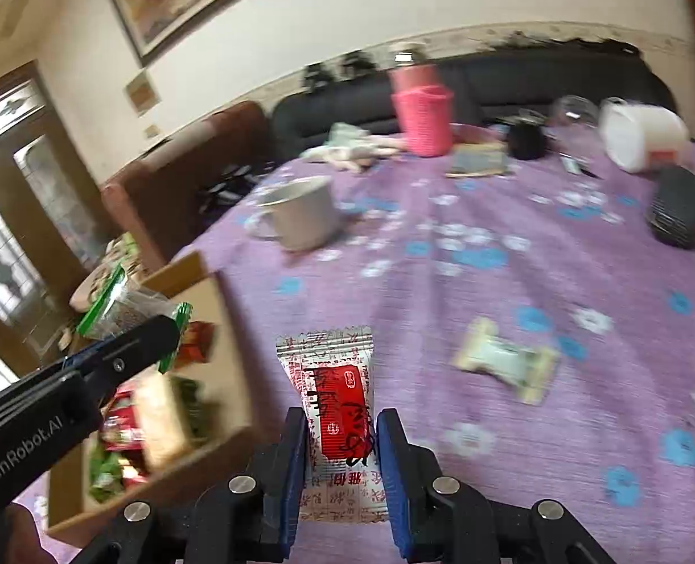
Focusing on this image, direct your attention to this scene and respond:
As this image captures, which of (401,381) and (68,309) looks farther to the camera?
(68,309)

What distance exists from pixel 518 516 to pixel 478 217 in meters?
0.30

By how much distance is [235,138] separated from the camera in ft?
5.24

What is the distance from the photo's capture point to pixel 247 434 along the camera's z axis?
177 millimetres

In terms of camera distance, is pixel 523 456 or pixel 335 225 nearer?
pixel 523 456

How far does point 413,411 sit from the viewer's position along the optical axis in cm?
19.1

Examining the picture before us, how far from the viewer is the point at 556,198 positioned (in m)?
0.32

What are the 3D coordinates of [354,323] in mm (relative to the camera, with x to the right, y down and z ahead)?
(5, 32, 268)

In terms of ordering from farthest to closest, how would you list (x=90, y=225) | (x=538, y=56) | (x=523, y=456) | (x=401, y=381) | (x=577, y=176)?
(x=90, y=225), (x=538, y=56), (x=577, y=176), (x=401, y=381), (x=523, y=456)

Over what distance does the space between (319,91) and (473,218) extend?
1458 mm

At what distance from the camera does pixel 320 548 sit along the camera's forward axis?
0.14 metres

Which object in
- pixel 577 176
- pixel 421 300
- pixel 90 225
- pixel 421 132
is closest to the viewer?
pixel 421 300

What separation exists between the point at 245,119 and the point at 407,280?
1713 mm

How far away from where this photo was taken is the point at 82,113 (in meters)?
2.18

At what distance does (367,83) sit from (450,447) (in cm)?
153.3

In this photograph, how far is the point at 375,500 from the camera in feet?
0.32

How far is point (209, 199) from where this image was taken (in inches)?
56.01

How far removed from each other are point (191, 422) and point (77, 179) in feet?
11.37

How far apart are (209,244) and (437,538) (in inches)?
20.27

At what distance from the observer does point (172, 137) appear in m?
1.35

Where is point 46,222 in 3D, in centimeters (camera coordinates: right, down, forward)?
(-259.6, -63.4, 217.6)

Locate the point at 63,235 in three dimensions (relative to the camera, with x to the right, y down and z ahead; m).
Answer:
(-2.521, -0.514, 2.355)

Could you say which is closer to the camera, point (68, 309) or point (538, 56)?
point (538, 56)
